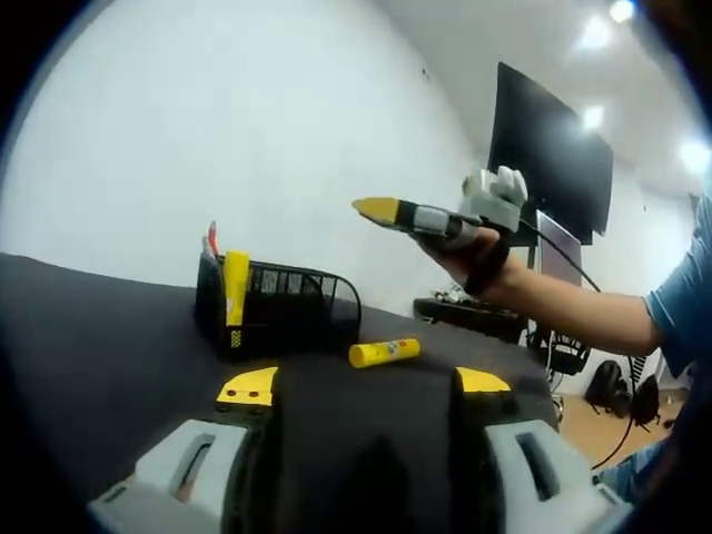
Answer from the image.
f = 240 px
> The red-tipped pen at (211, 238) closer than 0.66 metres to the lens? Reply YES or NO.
YES.
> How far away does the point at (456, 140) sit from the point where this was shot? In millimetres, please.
1603 millimetres.
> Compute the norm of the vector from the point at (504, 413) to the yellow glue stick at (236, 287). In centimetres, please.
26.2 centimetres.
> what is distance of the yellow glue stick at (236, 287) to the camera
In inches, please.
9.3 inches.
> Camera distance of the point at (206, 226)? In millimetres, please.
489 millimetres.
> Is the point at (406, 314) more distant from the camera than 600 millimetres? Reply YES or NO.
YES.
